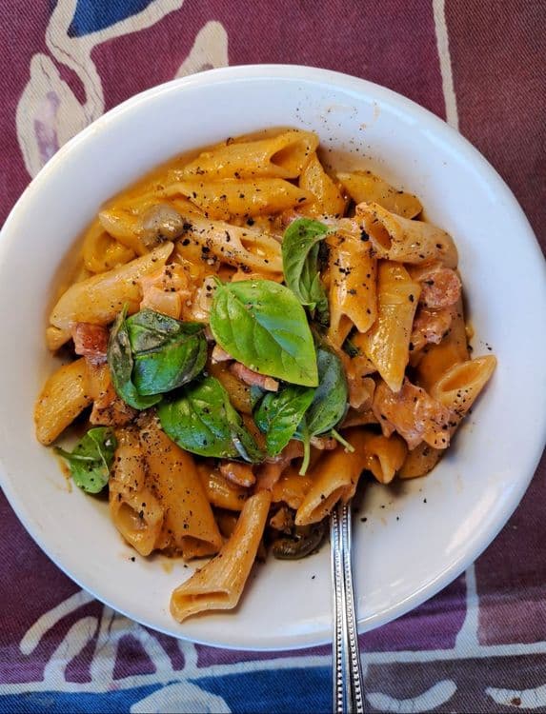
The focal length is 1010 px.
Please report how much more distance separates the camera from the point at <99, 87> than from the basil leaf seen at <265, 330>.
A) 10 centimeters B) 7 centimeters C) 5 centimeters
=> B
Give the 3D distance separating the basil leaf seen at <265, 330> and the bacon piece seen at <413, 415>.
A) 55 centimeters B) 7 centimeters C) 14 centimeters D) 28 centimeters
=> B
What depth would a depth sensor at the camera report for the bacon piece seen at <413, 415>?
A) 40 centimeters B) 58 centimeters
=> A
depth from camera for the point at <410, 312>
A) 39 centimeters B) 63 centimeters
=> A
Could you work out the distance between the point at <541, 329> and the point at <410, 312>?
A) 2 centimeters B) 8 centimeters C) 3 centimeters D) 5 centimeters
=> D
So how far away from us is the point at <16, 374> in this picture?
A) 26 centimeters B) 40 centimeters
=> B
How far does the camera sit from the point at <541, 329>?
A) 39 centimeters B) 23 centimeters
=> A
